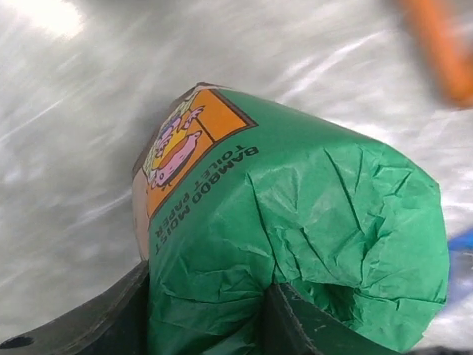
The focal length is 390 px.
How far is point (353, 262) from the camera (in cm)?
11.9
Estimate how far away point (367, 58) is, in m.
0.295
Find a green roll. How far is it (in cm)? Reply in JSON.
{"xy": [259, 195], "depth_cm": 10.6}
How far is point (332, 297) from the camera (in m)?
0.136
